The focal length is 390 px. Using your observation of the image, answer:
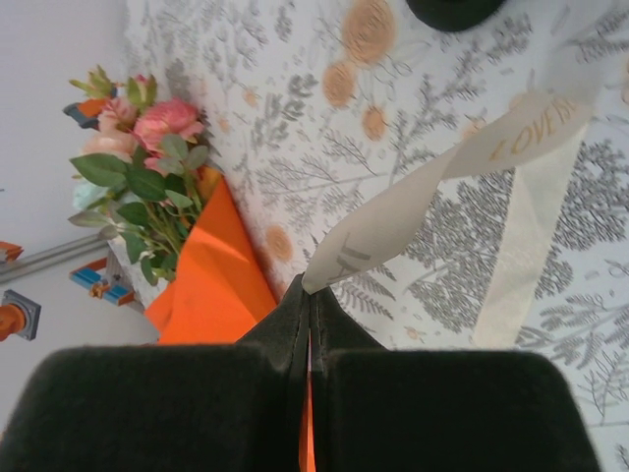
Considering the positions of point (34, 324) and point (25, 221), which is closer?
point (25, 221)

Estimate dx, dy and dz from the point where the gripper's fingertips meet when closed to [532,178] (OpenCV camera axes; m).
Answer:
(0.113, -0.048, 0.049)

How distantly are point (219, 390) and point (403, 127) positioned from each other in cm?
23.3

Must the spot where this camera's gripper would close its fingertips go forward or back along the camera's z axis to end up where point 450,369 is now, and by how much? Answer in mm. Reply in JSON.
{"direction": "back", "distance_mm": 116}

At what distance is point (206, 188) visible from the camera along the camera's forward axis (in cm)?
44.8

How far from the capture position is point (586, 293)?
0.200m

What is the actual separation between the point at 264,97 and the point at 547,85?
0.216 metres

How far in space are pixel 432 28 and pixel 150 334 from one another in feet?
3.137

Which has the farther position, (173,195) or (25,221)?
(25,221)

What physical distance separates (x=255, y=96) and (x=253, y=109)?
12mm

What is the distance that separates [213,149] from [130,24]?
19.2 centimetres

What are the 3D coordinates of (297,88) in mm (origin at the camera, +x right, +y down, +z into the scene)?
(-15, -112, 294)

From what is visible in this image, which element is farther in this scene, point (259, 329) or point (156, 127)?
point (156, 127)

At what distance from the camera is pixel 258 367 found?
0.118 ft

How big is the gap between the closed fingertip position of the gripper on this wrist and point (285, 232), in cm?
22.9

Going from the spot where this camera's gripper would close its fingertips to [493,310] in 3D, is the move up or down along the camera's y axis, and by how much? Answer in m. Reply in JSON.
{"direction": "down", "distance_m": 0.028}

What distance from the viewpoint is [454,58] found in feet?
0.671

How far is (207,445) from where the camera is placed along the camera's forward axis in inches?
1.16

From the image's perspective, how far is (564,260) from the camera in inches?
7.92

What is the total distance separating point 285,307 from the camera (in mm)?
108

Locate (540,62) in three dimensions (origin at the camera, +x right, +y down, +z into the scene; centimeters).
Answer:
(10.4, -8.0, 17.8)

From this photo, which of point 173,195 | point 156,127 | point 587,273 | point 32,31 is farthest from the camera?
point 32,31

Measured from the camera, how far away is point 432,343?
28.9 centimetres

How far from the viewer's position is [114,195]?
0.470 meters

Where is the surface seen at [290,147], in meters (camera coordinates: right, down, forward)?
(-0.022, -0.073, 0.325)

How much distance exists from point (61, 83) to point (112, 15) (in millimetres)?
124

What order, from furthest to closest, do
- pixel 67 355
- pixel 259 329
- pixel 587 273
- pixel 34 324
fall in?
1. pixel 34 324
2. pixel 587 273
3. pixel 259 329
4. pixel 67 355
